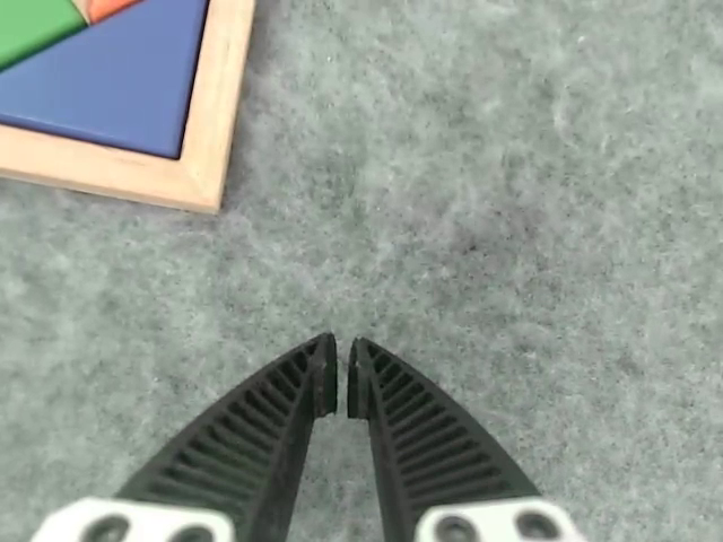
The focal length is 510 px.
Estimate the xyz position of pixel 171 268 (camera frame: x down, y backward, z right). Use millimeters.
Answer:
(1, -131, -47)

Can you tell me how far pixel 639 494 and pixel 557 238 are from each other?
0.082 meters

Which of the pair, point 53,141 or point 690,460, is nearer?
point 53,141

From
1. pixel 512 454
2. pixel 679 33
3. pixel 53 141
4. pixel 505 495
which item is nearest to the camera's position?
pixel 505 495

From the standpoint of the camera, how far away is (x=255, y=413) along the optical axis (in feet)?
0.333

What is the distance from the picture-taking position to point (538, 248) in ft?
0.513

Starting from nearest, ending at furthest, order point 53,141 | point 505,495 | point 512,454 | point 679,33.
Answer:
point 505,495
point 53,141
point 512,454
point 679,33

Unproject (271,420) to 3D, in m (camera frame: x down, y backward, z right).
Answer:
(0.031, -0.102, -0.017)

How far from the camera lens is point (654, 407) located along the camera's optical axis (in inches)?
6.37

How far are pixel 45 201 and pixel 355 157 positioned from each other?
79 millimetres

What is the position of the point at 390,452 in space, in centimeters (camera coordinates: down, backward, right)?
(3.4, -9.3, 0.6)

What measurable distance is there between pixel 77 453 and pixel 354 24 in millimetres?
135

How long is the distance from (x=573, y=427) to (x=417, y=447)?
84 millimetres

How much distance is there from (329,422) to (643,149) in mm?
132

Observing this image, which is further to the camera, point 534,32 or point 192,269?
point 534,32

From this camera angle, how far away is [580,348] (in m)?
0.158

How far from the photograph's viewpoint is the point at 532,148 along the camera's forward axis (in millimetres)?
158

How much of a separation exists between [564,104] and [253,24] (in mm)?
97

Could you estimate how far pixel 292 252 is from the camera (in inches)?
5.46

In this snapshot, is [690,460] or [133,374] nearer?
[133,374]

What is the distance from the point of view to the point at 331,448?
5.34 inches

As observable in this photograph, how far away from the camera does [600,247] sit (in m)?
0.162

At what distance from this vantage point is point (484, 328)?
5.92 inches
